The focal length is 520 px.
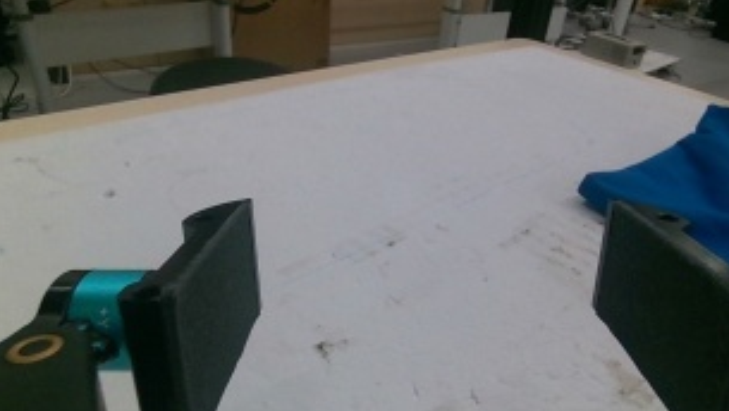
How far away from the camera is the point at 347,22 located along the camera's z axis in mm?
2621

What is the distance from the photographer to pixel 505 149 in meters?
0.367

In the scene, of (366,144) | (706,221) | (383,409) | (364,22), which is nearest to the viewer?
(383,409)

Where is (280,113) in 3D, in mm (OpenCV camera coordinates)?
(-61, -67, 383)

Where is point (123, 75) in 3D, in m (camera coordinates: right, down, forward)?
(-0.940, -0.507, 2.064)

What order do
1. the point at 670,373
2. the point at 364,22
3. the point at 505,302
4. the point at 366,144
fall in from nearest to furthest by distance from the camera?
the point at 670,373
the point at 505,302
the point at 366,144
the point at 364,22

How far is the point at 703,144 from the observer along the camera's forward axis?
347mm

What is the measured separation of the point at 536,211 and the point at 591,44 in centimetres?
284.3

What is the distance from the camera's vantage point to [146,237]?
242mm

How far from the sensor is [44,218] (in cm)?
24.9

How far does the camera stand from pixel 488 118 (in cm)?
41.9

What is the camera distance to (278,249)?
9.56 inches

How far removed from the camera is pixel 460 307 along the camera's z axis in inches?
8.56

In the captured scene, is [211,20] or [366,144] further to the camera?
[211,20]

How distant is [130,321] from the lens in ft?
0.232

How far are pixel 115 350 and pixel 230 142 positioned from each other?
0.268 metres

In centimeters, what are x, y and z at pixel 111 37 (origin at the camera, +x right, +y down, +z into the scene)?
(-76.2, -50.7, 159.7)

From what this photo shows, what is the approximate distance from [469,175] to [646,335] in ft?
0.791

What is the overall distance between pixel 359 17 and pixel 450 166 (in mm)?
2492

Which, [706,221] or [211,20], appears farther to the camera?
[211,20]

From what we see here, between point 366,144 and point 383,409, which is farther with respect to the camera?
point 366,144

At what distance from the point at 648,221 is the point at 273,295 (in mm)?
157

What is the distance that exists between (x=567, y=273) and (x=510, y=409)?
0.301 ft
